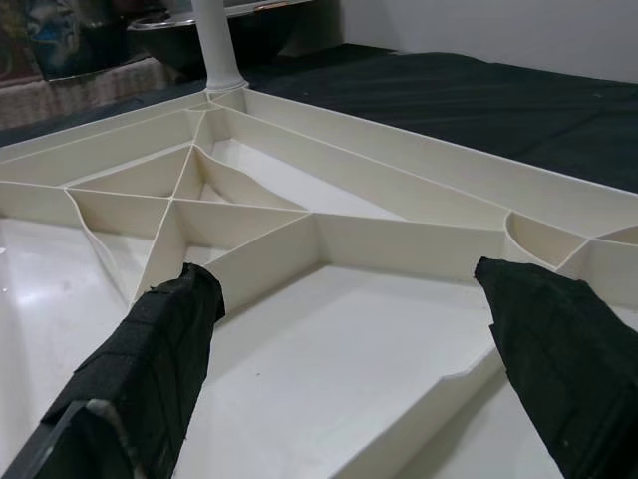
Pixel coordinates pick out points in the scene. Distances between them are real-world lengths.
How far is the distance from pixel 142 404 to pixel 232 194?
24.6 cm

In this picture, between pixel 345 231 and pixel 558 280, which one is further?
pixel 345 231

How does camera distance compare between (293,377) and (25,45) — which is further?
(25,45)

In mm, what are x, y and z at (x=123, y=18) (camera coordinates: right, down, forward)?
(-440, -487, 891)

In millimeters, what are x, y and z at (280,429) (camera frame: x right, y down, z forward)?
(-15, 70, 147)

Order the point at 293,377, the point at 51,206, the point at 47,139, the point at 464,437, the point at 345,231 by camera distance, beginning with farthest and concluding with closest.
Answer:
the point at 47,139, the point at 51,206, the point at 345,231, the point at 293,377, the point at 464,437

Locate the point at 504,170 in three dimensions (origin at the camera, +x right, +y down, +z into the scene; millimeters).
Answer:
(111, -41, 244)

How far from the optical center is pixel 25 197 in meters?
0.304

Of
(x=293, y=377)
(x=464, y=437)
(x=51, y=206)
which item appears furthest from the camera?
(x=51, y=206)

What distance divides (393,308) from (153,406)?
0.141m

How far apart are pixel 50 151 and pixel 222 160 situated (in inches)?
6.08

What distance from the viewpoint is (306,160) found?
12.83 inches

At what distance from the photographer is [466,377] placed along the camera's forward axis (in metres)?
0.135

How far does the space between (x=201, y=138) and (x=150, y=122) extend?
0.249ft

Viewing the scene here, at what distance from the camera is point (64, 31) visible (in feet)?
2.702

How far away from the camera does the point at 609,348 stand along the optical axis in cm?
6.1

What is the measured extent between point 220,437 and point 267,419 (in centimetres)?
1.8

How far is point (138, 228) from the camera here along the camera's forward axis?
269 millimetres

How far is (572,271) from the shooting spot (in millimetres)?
174

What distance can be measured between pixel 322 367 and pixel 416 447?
51 millimetres

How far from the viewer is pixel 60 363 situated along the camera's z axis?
18.5cm

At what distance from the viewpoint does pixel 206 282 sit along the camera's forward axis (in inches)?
3.77

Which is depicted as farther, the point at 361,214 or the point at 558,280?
the point at 361,214
